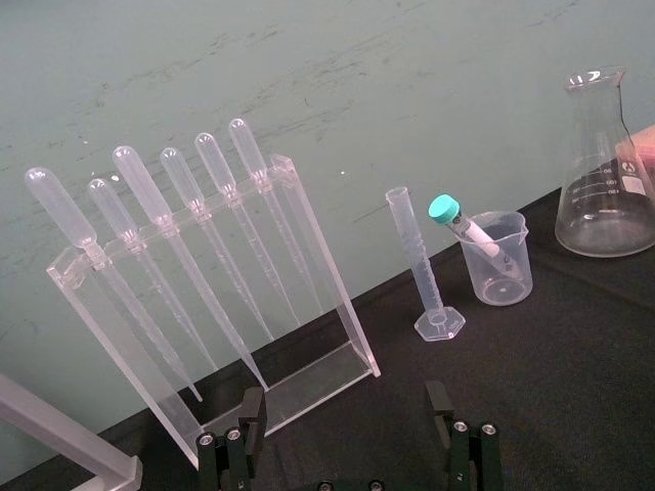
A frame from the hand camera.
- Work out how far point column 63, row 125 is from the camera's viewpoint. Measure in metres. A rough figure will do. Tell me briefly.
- Close to 0.50 metres.
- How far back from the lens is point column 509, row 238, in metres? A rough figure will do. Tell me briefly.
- The camera is 0.30 metres from point column 509, row 238.
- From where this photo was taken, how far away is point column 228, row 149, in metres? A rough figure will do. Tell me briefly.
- Roughly 0.57 metres from the viewpoint.
